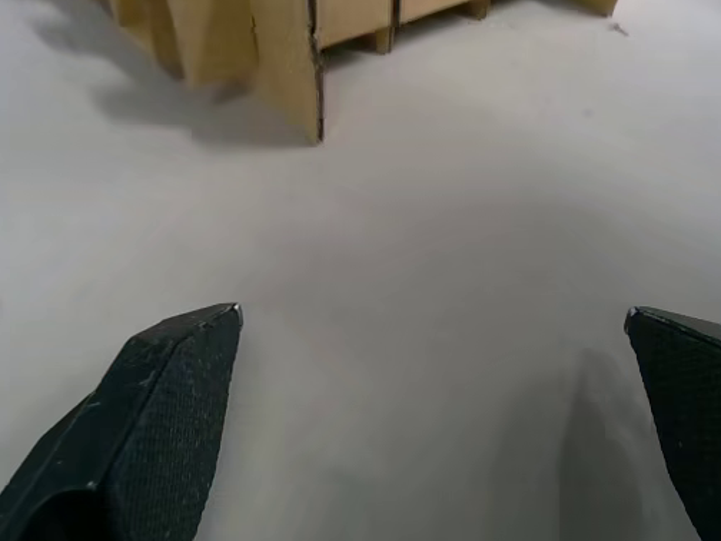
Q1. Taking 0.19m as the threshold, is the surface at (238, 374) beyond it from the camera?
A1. no

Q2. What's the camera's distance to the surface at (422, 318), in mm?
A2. 108

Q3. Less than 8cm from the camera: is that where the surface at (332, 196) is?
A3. no

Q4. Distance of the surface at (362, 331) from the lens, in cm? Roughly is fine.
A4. 11

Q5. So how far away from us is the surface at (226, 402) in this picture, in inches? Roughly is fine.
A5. 4

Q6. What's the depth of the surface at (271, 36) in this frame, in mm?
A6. 136

